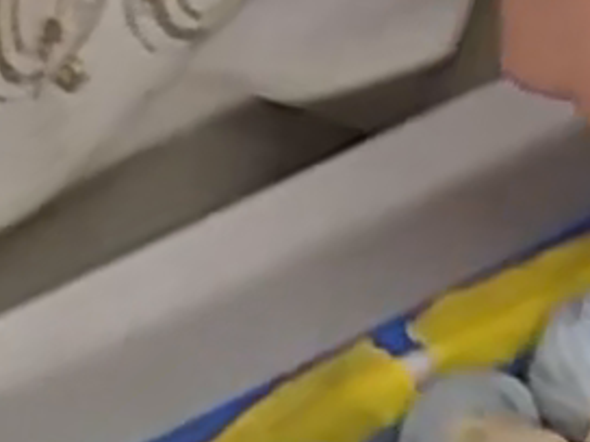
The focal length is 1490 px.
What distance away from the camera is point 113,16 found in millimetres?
278

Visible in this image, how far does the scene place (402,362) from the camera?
23.4cm

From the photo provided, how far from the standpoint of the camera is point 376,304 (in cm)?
27.4

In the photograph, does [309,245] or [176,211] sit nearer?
[309,245]

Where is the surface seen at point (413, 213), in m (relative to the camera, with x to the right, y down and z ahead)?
(0.022, -0.001, 0.288)

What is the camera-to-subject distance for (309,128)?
1.180ft

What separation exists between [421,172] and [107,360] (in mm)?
76

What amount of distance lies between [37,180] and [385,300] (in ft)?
0.256

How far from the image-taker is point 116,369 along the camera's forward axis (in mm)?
255

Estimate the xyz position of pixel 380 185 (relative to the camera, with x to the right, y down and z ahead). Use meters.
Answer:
(0.016, -0.007, 0.293)

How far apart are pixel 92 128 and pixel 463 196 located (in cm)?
7.4

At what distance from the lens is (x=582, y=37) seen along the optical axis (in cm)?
21.3

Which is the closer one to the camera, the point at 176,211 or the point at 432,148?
the point at 432,148

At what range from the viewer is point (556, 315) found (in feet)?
0.777

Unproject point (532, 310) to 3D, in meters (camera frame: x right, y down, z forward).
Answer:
(0.037, 0.014, 0.242)

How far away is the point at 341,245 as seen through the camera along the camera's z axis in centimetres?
28.2

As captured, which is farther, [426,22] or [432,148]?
[426,22]

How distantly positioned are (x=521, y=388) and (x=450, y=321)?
1.5cm

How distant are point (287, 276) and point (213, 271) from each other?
14mm

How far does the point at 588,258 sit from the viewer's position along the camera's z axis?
25.1 centimetres
